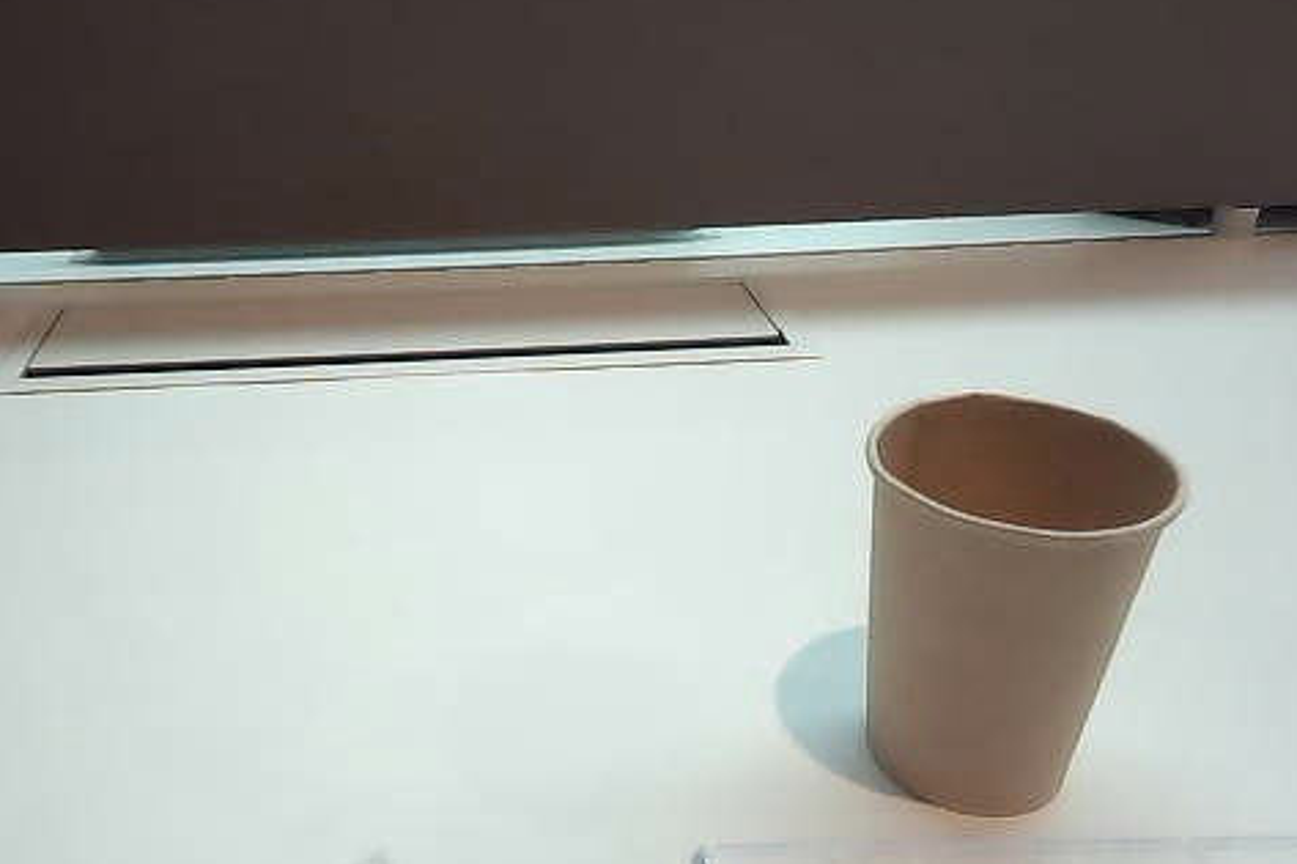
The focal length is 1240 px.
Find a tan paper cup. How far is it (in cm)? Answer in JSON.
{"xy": [1024, 577], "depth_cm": 28.9}
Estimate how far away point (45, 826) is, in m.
0.33
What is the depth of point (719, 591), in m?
0.42
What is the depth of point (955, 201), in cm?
71.9
